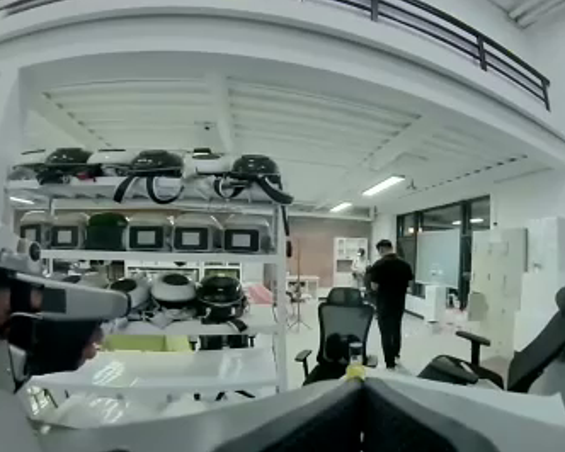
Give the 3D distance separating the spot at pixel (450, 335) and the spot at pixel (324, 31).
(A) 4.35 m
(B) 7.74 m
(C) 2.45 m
A

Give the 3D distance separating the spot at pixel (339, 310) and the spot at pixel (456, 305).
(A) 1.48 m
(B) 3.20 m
B

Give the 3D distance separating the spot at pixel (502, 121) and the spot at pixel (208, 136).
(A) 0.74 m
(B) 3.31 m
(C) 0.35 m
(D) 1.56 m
B

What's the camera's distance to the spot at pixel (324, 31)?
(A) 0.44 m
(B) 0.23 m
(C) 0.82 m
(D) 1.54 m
D

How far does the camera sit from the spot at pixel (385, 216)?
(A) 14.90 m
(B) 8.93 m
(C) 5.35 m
C

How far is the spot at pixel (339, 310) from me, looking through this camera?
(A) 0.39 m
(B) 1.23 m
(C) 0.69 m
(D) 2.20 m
D

